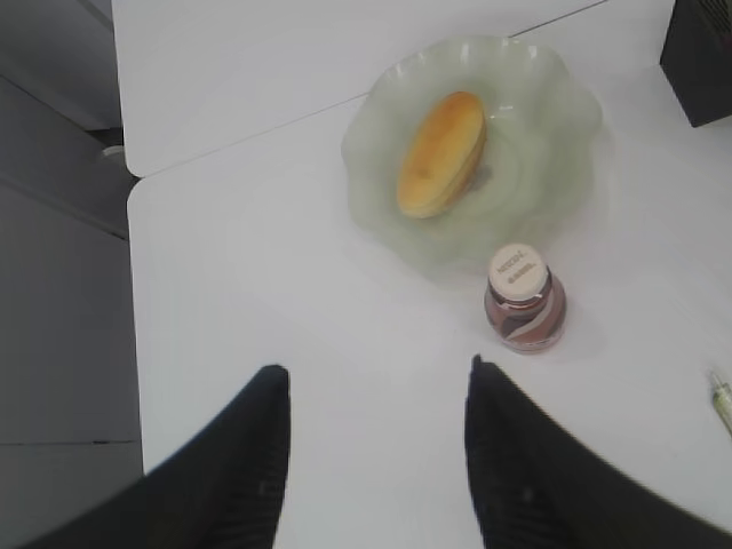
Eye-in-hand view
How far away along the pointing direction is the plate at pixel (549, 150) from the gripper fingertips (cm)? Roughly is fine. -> 40 centimetres
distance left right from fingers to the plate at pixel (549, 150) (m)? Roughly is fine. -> 0.16 metres right
